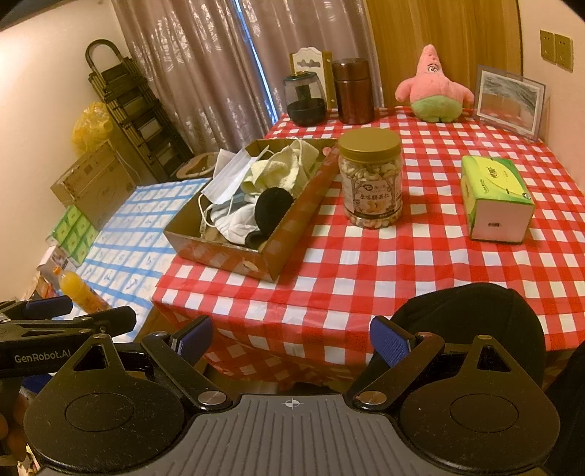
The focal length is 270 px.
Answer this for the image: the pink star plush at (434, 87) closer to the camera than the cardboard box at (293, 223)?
No

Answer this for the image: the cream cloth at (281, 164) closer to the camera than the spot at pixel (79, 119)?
Yes

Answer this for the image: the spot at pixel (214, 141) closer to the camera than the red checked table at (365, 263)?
No

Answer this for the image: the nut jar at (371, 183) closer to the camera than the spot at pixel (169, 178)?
Yes

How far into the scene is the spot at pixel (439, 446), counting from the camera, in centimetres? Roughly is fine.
Roughly 4 centimetres

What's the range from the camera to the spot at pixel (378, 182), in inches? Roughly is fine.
Roughly 14 inches

